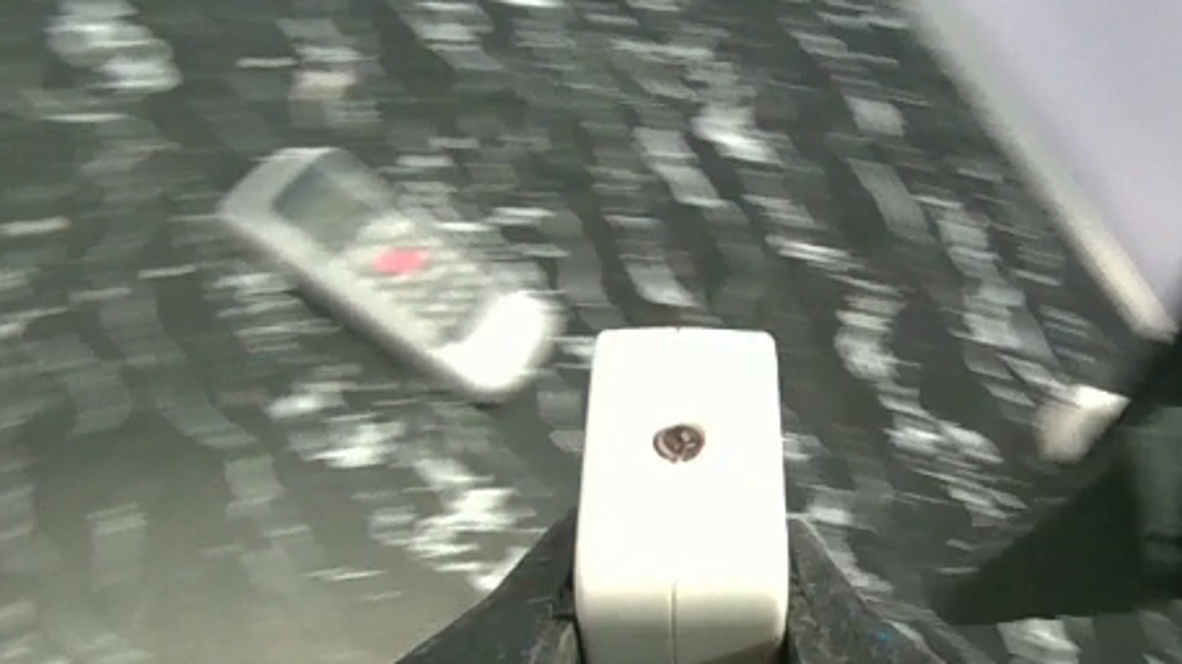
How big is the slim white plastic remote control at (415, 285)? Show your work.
Physical size: about 14.9 cm
Edges: (254, 170), (535, 371)
Size in pixels = sqrt((535 - 254)^2 + (371 - 170)^2) = 345 px
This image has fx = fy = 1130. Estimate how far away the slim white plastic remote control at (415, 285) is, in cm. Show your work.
Distance from the camera = focal length * physical size / size in pixels = 1130 * 14.9 / 345 = 48.8 cm
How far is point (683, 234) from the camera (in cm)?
59.5
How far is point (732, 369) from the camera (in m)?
0.119
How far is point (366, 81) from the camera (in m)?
0.537
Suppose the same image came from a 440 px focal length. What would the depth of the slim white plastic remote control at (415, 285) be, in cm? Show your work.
Distance from the camera = focal length * physical size / size in pixels = 440 * 14.9 / 345 = 19.0 cm
